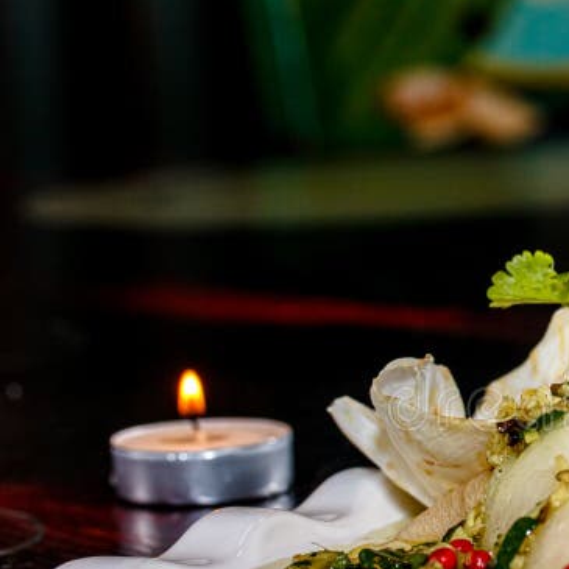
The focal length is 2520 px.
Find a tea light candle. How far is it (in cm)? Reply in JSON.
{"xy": [201, 455], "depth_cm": 53.1}
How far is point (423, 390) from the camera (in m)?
0.47
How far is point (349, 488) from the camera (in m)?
0.49
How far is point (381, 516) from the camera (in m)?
0.49
